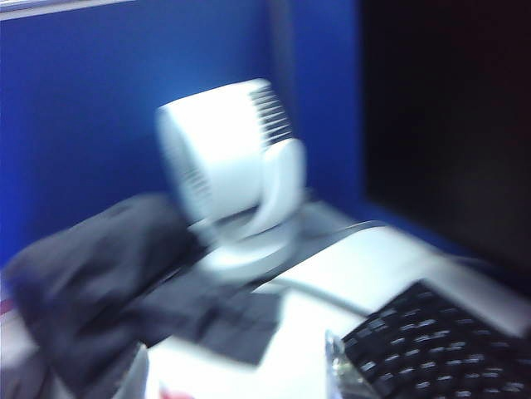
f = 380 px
<question>The dark monitor near column 446, row 62 is the target. How far do I shift sideways and vertically to align in mm? Reply in plain English.</question>
<answer>Aiming the tool tip at the dark monitor near column 446, row 62 without moving forward requires 143 mm to the right and 16 mm up.</answer>
<question>How far away is the black keyboard near column 419, row 348 from the hand's fingertips in mm? Reply in plain English.</question>
<answer>Straight-line range from the fingertips to the black keyboard near column 419, row 348: 356 mm.</answer>
<question>In this picture, how far from the camera is the white desk fan near column 233, row 154 in mm? Reply in plain English.</question>
<answer>Relative to the camera, the white desk fan near column 233, row 154 sits at a depth of 523 mm.</answer>
<question>Are my fingertips within 1000 mm of the dark cloth near column 108, row 284? (yes/no)</question>
<answer>Yes</answer>
